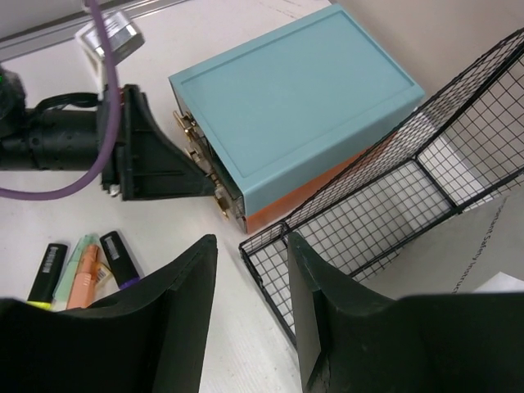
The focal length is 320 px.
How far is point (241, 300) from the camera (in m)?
0.407
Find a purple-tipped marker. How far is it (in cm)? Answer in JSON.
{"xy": [124, 272], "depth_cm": 40.0}
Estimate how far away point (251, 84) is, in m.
0.348
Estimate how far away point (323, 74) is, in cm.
35.5
